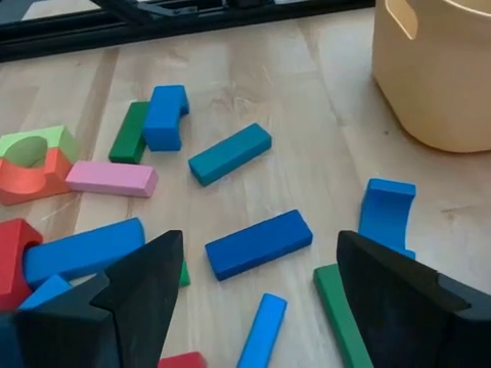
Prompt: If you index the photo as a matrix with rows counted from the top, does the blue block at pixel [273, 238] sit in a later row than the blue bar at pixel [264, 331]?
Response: No

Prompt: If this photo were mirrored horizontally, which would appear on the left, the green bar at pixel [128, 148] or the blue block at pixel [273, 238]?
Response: The blue block

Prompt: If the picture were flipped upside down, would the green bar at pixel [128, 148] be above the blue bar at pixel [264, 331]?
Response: No

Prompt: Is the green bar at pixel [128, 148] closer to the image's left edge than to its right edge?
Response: Yes

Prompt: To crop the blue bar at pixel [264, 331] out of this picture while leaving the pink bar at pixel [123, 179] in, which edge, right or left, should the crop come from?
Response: Right

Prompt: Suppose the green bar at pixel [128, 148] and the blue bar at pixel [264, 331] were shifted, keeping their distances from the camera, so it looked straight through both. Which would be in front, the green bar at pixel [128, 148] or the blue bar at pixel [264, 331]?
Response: The blue bar

